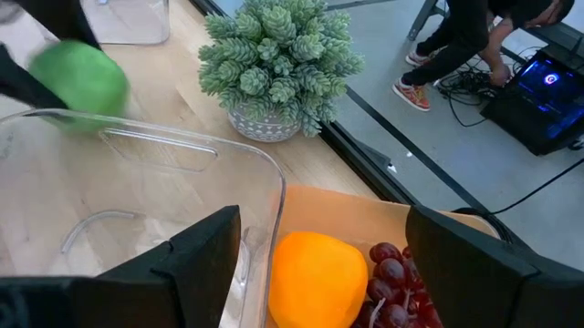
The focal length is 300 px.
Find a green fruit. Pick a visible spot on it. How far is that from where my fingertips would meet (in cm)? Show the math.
Where the fingertips would meet: pixel (322, 217), depth ≈ 10.9 cm
Green fruit: pixel (71, 67), depth ≈ 24.7 cm
Ahead = object depth − fingertip depth = 24.7 − 10.9 = 13.8 cm
Right of the fingertips ≈ -19.9 cm
Down from the fingertips ≈ -10.3 cm
Distance = √(ahead² + right² + down²) = √(13.8² + (-19.9)² + (-10.3)²) = 26.3 cm
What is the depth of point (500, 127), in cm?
193.8
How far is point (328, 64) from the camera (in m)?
0.258
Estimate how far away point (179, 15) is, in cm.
45.5
